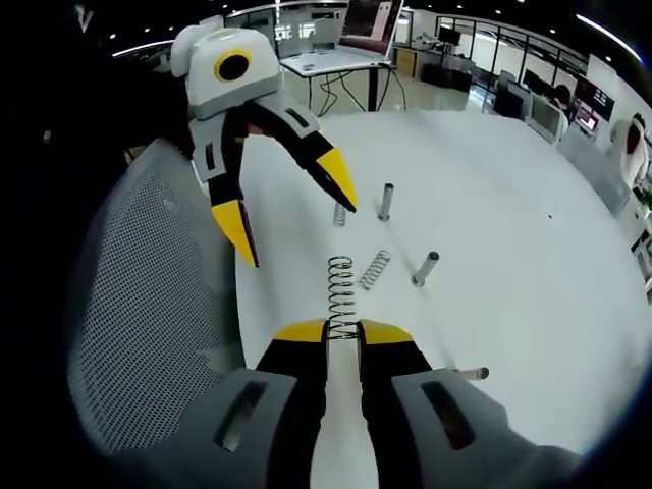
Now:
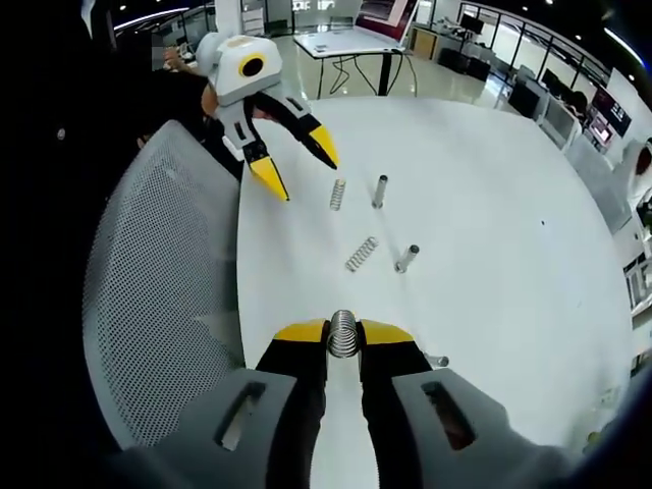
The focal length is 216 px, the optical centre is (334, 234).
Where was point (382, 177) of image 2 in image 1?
[387, 186]
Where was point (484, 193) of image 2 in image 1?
[488, 194]
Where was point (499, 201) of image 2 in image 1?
[504, 201]
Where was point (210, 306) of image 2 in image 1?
[209, 338]
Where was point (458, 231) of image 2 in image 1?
[471, 236]
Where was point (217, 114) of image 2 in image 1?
moved
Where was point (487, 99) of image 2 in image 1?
[472, 109]
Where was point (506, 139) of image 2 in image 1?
[500, 140]
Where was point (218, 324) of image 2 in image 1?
[220, 358]
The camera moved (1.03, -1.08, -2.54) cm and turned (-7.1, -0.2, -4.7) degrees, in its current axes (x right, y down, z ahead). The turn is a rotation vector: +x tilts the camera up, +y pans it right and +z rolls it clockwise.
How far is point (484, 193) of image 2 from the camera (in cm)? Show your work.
Same point in image 1: (488, 194)
Lens distortion: too large to triangulate
Depth by eye ~ 37.1 cm
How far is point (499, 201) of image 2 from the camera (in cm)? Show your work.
Same point in image 1: (504, 201)
Lens distortion: too large to triangulate
Depth by eye ~ 36.1 cm
